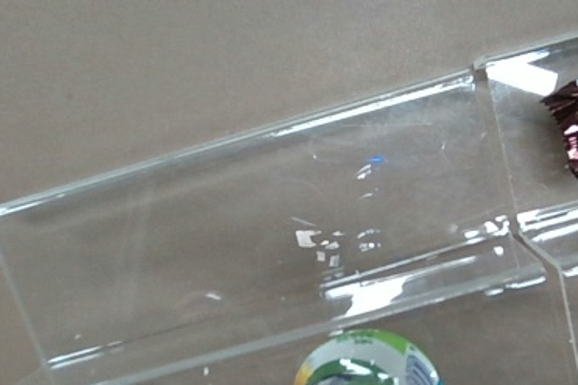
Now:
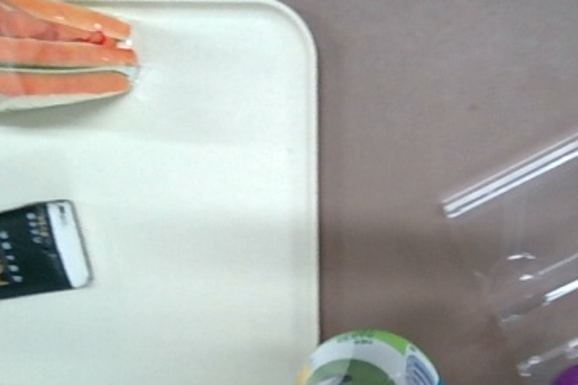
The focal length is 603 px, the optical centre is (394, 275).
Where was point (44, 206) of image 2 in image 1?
out of view
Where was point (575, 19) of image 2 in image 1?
[199, 16]
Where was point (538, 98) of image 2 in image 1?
[147, 101]
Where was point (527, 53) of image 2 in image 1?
[139, 45]
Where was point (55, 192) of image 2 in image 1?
out of view
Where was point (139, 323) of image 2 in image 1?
out of view
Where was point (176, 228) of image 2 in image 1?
out of view
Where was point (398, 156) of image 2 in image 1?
out of view
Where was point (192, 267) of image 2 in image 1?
out of view
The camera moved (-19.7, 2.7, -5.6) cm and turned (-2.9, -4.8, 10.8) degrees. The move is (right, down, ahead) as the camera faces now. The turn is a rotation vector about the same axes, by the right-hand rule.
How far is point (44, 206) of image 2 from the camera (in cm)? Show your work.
Match in image 1: out of view, so can't triangulate
Depth by eye ≈ 35.8 cm
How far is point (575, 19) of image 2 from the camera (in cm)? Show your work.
Match in image 1: (199, 16)
Lens distortion: small
With the camera's turn undone = (199, 16) rotated by (2.9, 4.8, -10.8) degrees = (202, 23)
Shift in x = 202 - 575 = -373 px
Pixels from centre = 202 - 394 = -192 px
Depth = (focal length × move right - pixels from centre × move ahead) / shift = (603 × (-19.7) - (-192) × (-5.6)) / (-373) = (-11879.1 - 1075.2) / (-373) = -12954.3 / (-373) = 34.7 cm
